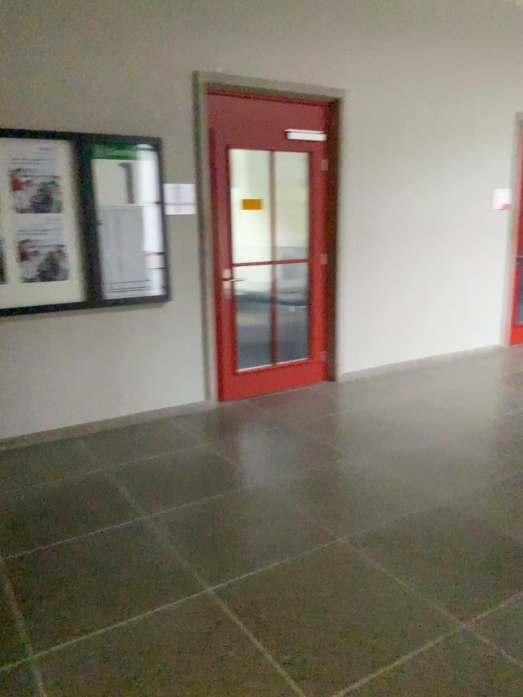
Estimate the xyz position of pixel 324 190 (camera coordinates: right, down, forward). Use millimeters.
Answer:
(534, -1258, 4844)

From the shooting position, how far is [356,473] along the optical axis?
3.33 metres

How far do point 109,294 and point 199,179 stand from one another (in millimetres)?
1054

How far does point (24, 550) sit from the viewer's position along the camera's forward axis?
8.50ft

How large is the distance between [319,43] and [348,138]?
2.52ft

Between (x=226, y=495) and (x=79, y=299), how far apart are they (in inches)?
67.7

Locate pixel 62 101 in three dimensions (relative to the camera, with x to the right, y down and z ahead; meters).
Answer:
(-1.24, -1.51, 3.63)

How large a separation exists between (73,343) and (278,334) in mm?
1745

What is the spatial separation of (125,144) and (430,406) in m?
2.94

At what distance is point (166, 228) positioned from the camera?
4.13m

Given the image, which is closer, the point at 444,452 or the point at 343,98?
the point at 444,452

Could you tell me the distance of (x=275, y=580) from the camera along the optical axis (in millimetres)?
2355

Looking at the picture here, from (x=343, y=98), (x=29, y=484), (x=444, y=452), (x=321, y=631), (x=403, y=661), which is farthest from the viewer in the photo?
(x=343, y=98)

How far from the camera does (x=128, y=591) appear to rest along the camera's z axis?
2.30 meters

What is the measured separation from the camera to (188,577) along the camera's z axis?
2.38 meters

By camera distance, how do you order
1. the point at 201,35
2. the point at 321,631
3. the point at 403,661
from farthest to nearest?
the point at 201,35
the point at 321,631
the point at 403,661

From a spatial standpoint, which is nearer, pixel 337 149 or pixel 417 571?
pixel 417 571

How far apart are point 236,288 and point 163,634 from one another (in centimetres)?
321

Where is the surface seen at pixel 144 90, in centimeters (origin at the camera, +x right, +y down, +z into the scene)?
(-78, -169, 388)

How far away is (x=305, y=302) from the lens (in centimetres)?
492

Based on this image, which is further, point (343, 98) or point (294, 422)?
point (343, 98)

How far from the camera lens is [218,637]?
204 centimetres

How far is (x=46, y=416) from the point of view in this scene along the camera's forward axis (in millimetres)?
3918
